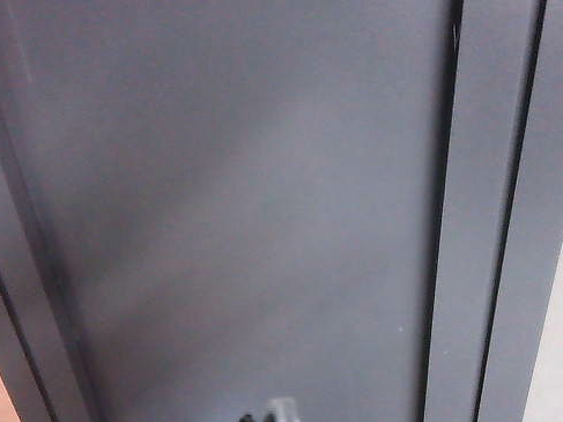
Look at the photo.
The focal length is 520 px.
Measured from the camera, the spot at pixel column 348, row 90 is 24 centimetres away.
Between the grey panel at column 236, row 176 and the vertical frame post at column 495, row 223, the distance is 13 centimetres.
From the viewpoint of this photo, the vertical frame post at column 495, row 223 is 25 centimetres away.
In the real scene, the spot at pixel column 26, row 75 and the spot at pixel column 125, row 303 are separated by 14 centimetres, point to point.
Judging by eye, the spot at pixel column 53, row 73 is 25 centimetres from the camera.
